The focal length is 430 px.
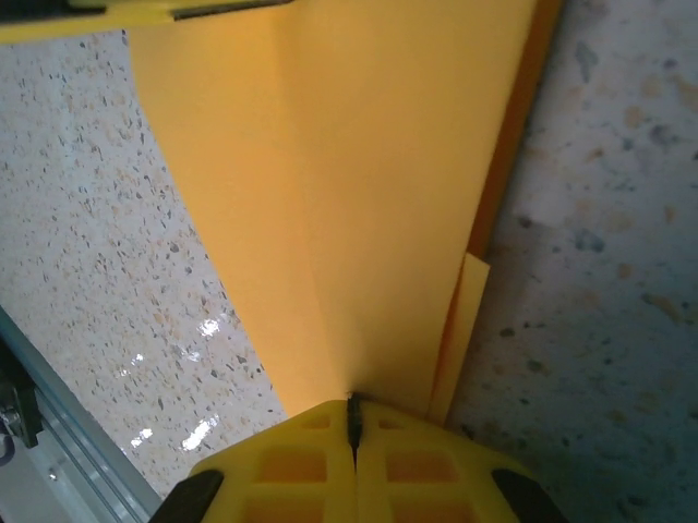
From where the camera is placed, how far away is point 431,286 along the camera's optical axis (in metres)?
0.071

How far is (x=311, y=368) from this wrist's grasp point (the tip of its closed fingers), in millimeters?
16

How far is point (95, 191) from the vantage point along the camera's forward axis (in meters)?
0.145

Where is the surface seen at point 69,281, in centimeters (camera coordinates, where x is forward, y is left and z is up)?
(18.7, 12.4, -0.7)

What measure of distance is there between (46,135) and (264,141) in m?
0.122

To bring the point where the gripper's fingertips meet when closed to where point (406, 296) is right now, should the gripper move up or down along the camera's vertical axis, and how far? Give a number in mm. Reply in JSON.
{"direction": "up", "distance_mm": 29}

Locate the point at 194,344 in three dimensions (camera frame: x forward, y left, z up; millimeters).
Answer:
(132, 48, -25)

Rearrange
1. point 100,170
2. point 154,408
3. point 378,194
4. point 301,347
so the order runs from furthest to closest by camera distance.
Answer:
point 154,408 → point 100,170 → point 301,347 → point 378,194

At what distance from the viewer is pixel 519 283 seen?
0.211 feet

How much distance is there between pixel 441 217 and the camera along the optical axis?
0.218 ft

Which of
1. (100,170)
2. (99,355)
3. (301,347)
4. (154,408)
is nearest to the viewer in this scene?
(301,347)

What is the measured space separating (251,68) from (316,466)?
7.4cm

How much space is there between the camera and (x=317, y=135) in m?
0.076

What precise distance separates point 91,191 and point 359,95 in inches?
4.77

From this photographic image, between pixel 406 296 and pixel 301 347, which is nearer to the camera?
pixel 406 296

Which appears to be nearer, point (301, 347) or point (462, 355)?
point (462, 355)

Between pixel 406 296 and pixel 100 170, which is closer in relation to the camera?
pixel 406 296

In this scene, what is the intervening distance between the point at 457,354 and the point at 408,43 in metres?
0.050

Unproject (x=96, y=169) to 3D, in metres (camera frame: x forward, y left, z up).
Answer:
(0.140, 0.084, 0.032)

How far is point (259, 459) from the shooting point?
68mm

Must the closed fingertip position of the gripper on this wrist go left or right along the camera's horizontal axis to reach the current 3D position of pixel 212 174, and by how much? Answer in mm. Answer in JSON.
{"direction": "left", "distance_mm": 34}

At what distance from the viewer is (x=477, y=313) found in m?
0.070

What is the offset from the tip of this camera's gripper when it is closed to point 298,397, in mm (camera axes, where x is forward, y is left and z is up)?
(12, 14, 2)

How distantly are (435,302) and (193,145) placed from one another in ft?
0.226

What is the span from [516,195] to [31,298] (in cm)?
26.4

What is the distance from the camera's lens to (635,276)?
0.180 ft

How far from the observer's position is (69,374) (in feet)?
0.747
